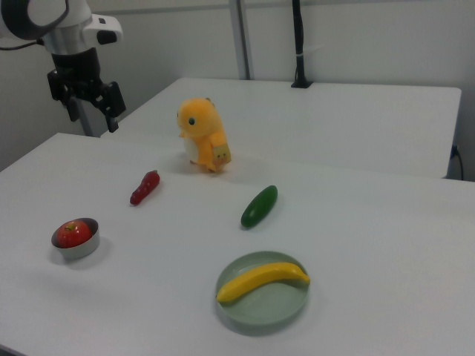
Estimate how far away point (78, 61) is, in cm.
76.5
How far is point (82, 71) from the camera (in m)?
0.779
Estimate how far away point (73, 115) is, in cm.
89.3
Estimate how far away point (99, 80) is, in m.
0.815
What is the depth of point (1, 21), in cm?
61.8
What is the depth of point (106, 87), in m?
0.799
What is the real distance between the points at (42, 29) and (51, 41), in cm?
8.6
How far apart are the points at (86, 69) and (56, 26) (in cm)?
8.6
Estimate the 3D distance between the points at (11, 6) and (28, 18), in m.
0.025
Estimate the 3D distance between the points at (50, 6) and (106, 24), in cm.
12.8
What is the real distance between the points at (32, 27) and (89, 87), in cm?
18.7
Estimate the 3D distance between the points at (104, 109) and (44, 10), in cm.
22.4
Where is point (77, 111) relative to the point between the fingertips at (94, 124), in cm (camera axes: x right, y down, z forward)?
-3.7, -2.8, 0.9
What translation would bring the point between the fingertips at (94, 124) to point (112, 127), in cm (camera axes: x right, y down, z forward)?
4.4, 0.8, -3.0
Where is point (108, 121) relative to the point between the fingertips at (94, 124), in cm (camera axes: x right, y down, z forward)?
4.0, -0.2, -4.1
